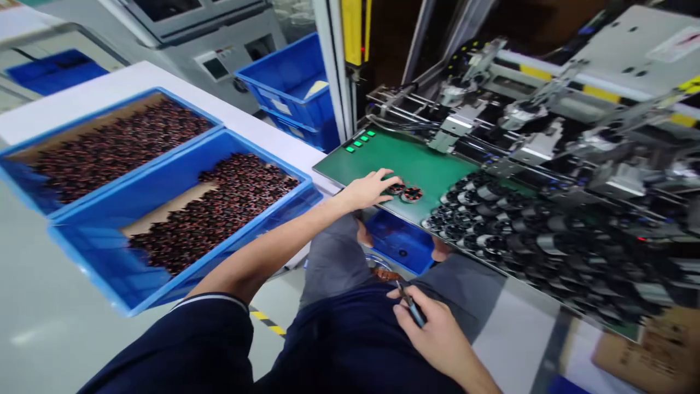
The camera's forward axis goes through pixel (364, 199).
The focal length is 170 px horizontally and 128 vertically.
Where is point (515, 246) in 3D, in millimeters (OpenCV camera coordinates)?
(306, 127, 348)

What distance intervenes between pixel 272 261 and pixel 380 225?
0.998 metres

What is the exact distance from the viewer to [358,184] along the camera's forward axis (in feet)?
1.309

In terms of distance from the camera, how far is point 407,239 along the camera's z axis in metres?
1.205

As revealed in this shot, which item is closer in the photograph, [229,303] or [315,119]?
[229,303]

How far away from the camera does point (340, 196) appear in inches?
14.59

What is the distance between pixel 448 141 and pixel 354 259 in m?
0.515

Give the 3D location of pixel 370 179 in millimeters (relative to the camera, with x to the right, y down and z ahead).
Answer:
(14, -60, 409)

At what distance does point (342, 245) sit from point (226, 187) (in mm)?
411

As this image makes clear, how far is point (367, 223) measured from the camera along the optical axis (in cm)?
126.0

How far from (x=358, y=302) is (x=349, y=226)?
0.251m

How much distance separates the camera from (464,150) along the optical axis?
1.732 feet

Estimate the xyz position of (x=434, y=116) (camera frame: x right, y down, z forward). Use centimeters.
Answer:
(21.6, -34.0, 52.9)

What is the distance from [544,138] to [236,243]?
2.418 feet

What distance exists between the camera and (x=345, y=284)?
443 millimetres

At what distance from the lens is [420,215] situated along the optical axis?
1.551 ft

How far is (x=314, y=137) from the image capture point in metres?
0.787

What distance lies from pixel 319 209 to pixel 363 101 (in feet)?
2.026

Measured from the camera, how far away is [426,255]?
114.5cm
